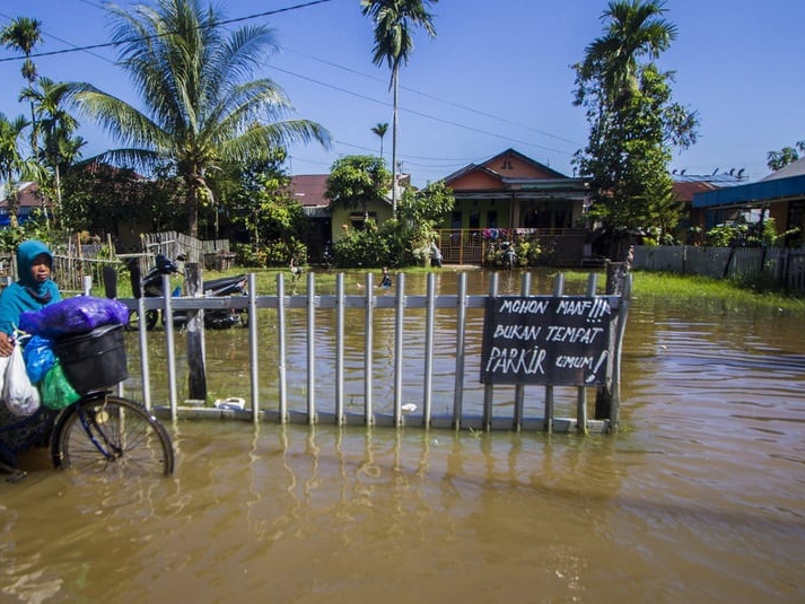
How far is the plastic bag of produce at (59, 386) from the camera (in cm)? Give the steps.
Edge pixels: (51, 367), (74, 402)
Real size: about 25.4 cm
Size in the image = sqrt((74 - 51)^2 + (402 - 367)^2) = 42 px
Focal length: about 570 px
Distance = focal length * real size / size in the image = 570 * 25.4 / 42 = 344.7 cm
